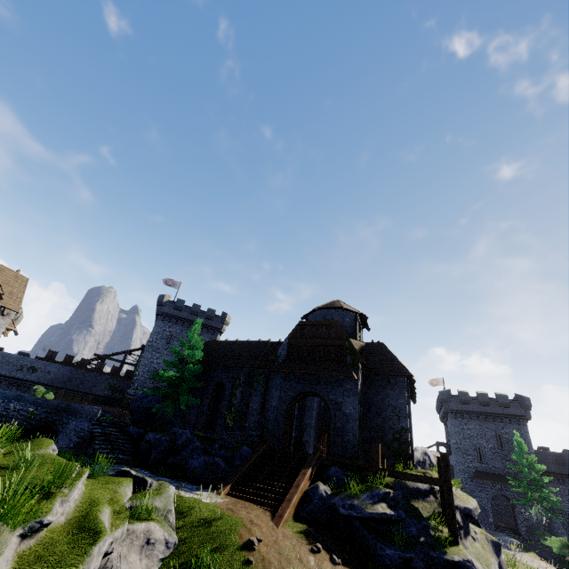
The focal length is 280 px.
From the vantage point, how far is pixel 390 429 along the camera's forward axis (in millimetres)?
19156

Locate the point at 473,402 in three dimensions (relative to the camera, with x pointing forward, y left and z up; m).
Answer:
(44.28, -29.41, -18.34)

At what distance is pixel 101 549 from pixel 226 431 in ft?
61.4

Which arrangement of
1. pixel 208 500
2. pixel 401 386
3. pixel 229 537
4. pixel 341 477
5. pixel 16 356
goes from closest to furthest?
pixel 229 537, pixel 208 500, pixel 341 477, pixel 401 386, pixel 16 356

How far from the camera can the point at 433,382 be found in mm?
53688

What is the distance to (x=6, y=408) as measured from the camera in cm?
1781

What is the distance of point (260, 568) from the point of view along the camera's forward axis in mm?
8117

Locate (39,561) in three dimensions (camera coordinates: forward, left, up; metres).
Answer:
(4.96, 4.27, -4.83)

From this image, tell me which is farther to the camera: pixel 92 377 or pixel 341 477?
pixel 92 377

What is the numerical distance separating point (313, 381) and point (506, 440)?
39.9m

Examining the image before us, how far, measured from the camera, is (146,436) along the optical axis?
17266 mm

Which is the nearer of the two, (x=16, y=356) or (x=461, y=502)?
(x=461, y=502)

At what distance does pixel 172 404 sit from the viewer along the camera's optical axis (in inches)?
879

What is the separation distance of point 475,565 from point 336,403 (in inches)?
357

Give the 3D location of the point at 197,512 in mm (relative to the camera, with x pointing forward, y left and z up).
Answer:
(9625, 2933, -7715)

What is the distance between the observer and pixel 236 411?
928 inches

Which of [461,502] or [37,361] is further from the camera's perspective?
[37,361]

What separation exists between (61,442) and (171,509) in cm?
1168

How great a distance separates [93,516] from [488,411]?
173 ft

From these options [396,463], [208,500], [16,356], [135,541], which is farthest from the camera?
[16,356]

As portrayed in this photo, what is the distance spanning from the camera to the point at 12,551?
15.8 feet

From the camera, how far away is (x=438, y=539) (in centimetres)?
1145

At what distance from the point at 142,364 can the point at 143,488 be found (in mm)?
35309
